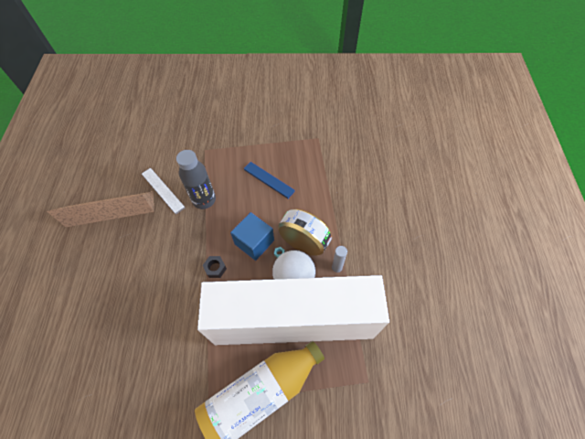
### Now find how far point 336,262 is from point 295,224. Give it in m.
0.088

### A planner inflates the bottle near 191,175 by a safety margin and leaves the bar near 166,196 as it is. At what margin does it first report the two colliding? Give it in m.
0.015

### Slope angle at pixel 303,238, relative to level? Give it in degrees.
89

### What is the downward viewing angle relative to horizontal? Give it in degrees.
62

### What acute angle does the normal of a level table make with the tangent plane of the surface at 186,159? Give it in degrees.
89

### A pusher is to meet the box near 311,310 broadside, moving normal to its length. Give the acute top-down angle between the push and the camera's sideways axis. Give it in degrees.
89

